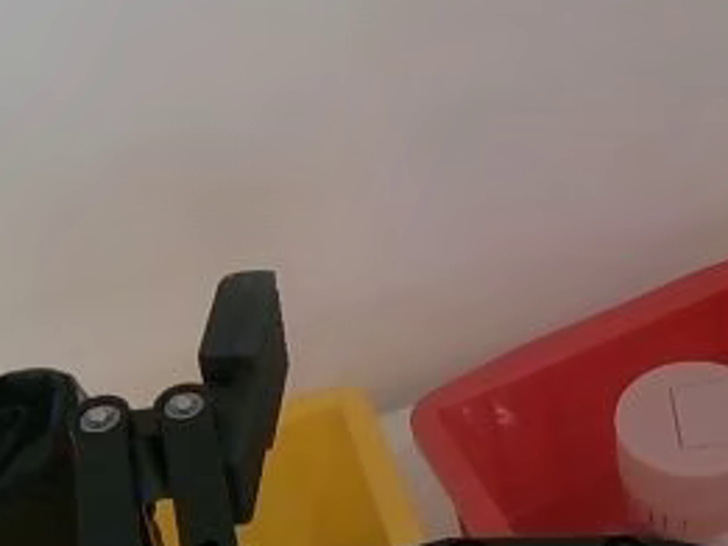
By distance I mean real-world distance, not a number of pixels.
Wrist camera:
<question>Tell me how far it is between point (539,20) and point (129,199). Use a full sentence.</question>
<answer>In the real scene, point (539,20) and point (129,199) are separated by 166 mm, point to point.</answer>
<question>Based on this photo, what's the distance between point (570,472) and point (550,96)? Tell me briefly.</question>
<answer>The distance separating point (570,472) and point (550,96) is roughly 148 mm.</answer>
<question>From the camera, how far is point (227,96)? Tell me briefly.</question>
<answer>Point (227,96) lies at roughly 393 mm from the camera.</answer>
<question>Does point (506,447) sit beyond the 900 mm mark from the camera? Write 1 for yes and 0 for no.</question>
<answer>0</answer>
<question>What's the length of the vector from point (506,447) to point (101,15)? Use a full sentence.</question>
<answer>The segment joining point (506,447) and point (101,15) has a length of 211 mm.</answer>
